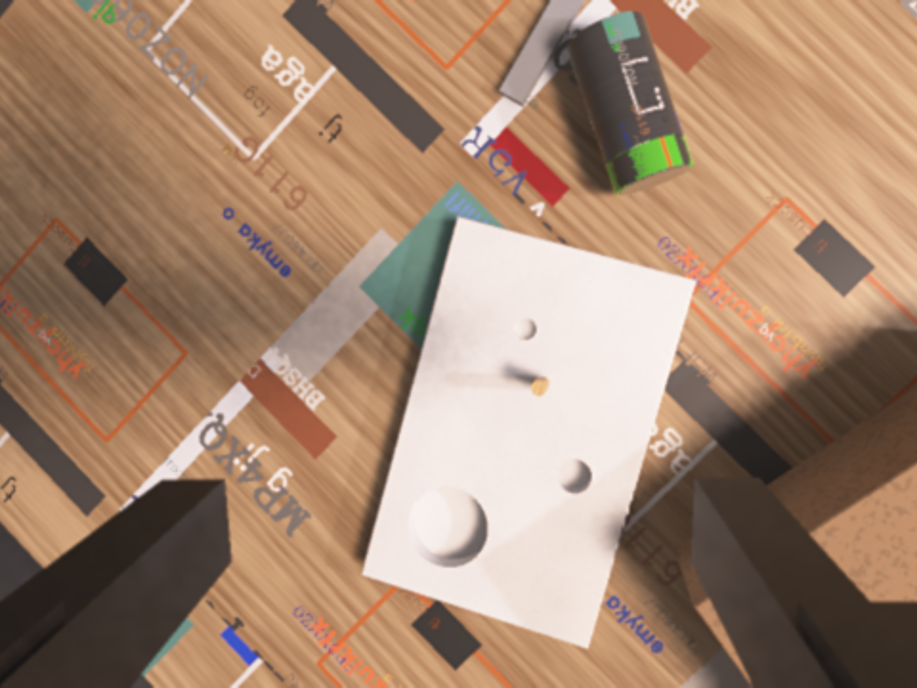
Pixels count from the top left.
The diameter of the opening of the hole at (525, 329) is 0.8 cm.
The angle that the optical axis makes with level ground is 79 degrees.
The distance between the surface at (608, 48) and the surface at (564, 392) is 10.8 cm.
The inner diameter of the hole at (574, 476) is 1.2 cm.
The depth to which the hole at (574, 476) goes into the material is 0.8 cm.
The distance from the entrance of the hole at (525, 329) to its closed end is 0.3 cm.
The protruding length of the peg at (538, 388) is 1.8 cm.
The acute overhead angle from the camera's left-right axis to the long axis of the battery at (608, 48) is 71 degrees.
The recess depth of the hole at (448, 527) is 0.9 cm.
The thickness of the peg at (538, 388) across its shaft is 0.5 cm.
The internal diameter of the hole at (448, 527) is 2.8 cm.
